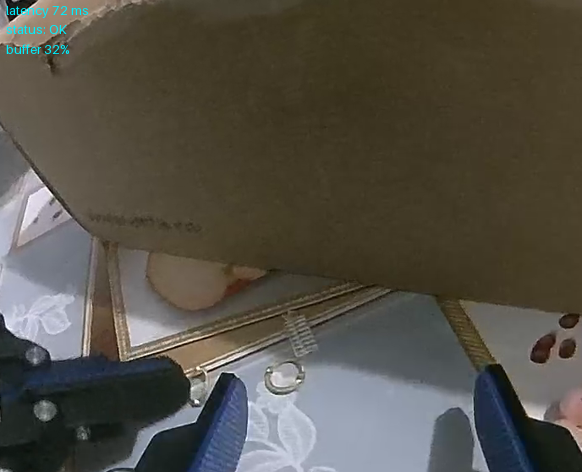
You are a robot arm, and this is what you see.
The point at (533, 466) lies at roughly 3.0in from the camera.
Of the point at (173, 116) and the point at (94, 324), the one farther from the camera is the point at (94, 324).
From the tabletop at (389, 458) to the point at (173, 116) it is 4.4in.
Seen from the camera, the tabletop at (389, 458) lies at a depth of 5.0in.
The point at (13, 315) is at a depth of 9.7in.
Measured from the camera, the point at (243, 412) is 4.7in away.
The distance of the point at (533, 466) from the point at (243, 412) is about 2.7in.
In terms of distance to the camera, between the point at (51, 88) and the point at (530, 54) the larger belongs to the point at (51, 88).
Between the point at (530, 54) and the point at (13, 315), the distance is 10.3in.
